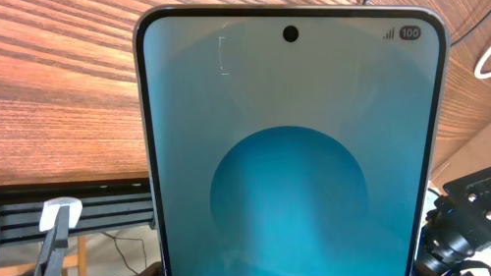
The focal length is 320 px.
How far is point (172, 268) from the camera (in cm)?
9.0
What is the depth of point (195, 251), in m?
0.09
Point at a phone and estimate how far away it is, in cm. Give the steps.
Location: (292, 91)
Edges: (150, 174), (427, 174)
Size in the image = 427 - 150 = 277 px
True size ≈ 7.3 cm
Distance from the camera = focal length * true size / size in the image = 320 * 7.3 / 277 = 8.4 cm
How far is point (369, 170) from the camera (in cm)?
8.3
